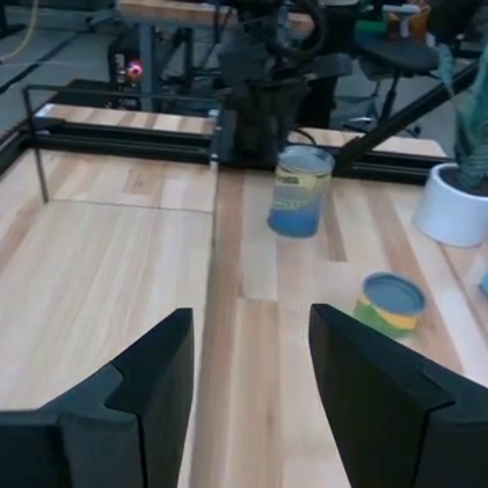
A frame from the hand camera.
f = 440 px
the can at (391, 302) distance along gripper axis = 297 millimeters.
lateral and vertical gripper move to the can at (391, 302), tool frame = 169 millimeters right, 144 millimeters down.
